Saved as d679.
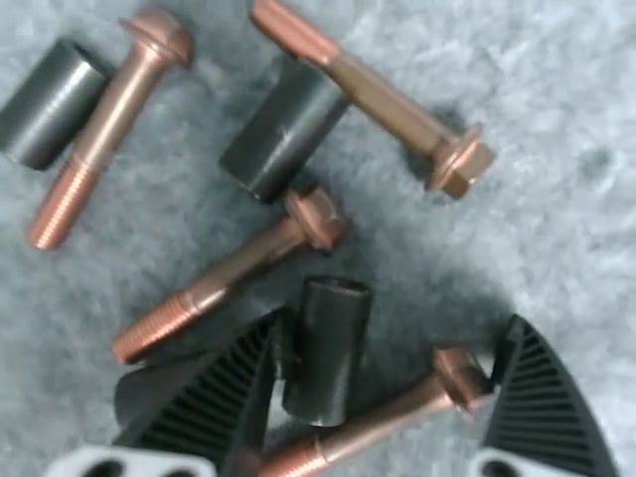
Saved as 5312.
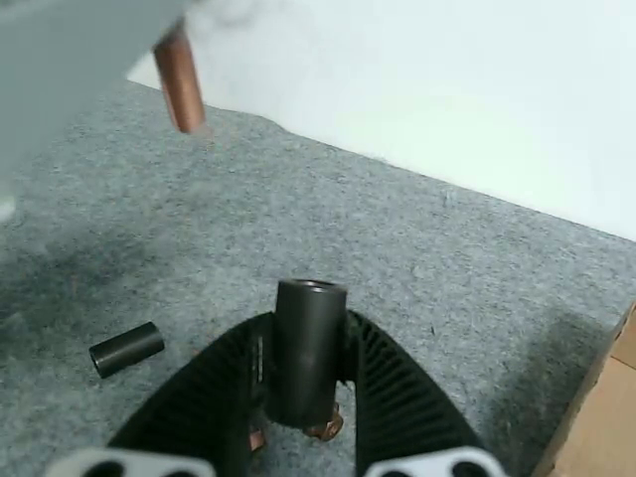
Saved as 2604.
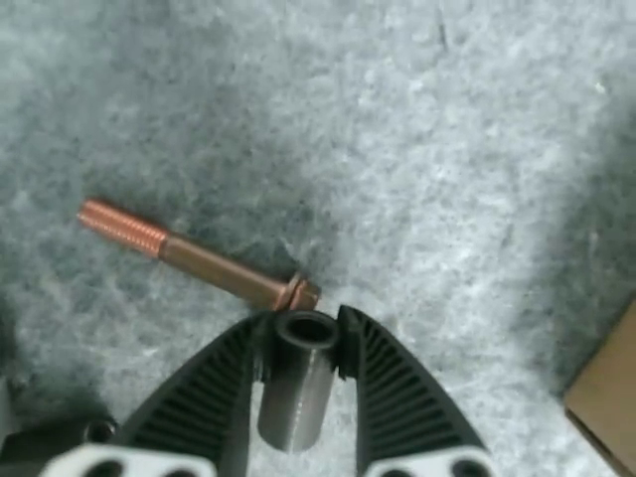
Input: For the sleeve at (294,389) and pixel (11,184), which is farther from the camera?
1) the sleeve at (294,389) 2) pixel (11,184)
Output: 2) pixel (11,184)
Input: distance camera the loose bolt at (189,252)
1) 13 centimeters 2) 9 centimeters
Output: 1) 13 centimeters
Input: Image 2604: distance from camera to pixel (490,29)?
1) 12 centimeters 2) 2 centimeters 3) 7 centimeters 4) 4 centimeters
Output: 1) 12 centimeters
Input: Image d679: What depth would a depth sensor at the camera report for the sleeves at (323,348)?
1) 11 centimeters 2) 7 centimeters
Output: 1) 11 centimeters
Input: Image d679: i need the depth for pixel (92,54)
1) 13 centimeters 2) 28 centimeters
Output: 1) 13 centimeters
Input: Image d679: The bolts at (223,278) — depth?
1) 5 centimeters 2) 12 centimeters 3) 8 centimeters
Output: 2) 12 centimeters
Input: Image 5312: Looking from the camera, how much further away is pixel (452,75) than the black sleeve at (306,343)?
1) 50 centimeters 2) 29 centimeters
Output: 2) 29 centimeters
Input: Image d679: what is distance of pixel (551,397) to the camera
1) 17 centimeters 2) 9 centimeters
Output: 2) 9 centimeters
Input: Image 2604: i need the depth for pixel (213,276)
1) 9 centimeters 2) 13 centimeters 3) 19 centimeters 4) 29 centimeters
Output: 2) 13 centimeters
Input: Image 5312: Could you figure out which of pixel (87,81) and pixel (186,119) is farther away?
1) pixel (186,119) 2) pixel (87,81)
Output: 1) pixel (186,119)
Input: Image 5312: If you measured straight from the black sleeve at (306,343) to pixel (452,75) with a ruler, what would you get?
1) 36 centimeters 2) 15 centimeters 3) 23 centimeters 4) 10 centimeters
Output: 1) 36 centimeters
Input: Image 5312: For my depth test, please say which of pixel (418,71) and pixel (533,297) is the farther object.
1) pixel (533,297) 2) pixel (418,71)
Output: 2) pixel (418,71)
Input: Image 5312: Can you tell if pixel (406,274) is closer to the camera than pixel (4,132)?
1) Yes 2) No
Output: 2) No
